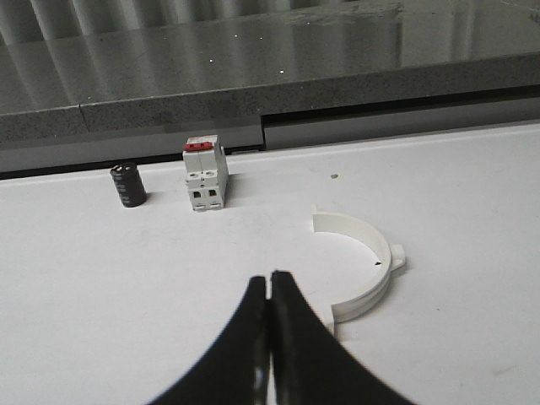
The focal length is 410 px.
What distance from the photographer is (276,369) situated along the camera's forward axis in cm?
9.6

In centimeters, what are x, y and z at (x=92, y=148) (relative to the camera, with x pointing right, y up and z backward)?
(-24.3, 6.2, -58.0)

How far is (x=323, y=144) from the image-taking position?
0.58 metres

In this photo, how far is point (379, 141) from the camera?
569 mm

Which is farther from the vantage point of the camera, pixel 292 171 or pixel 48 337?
pixel 292 171

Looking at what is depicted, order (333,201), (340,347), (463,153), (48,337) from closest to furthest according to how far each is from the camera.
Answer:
1. (340,347)
2. (48,337)
3. (333,201)
4. (463,153)

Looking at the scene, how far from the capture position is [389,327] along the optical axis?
306 millimetres

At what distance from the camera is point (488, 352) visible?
27.9 centimetres

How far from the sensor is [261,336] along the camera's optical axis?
84 mm

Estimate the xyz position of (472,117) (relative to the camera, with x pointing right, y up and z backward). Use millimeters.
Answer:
(274, 100, -559)

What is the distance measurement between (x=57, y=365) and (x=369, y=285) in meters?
0.24

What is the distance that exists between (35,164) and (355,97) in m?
0.46

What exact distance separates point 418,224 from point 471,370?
159 mm

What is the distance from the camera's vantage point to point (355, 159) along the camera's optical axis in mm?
533

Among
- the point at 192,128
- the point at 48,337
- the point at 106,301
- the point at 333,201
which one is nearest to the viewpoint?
the point at 48,337

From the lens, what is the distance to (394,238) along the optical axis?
15.41 inches

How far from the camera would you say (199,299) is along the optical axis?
355 millimetres

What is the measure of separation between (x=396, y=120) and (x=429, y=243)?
0.763 feet

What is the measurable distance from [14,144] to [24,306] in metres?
0.30

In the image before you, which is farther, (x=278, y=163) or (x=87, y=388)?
(x=278, y=163)

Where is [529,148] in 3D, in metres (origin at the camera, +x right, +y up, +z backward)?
(0.313, 0.053, -0.501)

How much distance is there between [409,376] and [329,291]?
91 millimetres

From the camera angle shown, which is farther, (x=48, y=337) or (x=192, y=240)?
(x=192, y=240)
